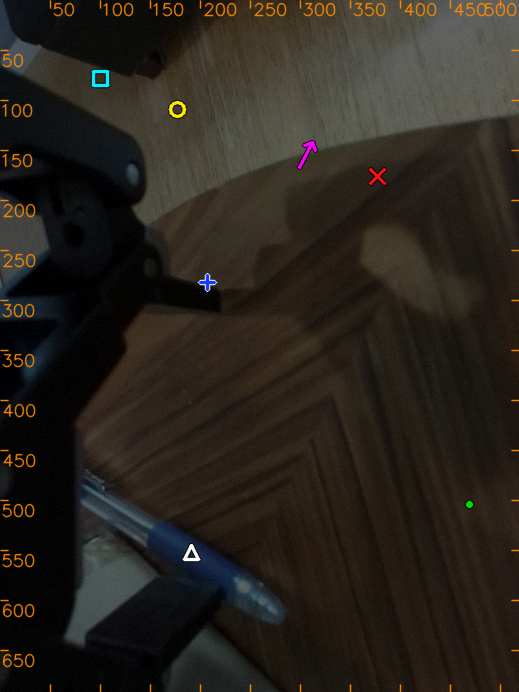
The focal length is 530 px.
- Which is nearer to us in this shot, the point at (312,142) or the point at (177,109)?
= point at (312,142)
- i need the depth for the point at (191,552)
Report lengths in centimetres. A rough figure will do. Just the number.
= 17
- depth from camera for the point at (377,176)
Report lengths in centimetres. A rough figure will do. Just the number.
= 12
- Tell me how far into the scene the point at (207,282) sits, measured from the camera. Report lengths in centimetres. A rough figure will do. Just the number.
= 17
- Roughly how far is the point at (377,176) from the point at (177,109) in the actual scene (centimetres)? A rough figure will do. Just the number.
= 155
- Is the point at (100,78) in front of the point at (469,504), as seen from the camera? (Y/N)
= N.
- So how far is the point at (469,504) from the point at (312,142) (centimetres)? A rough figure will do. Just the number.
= 121
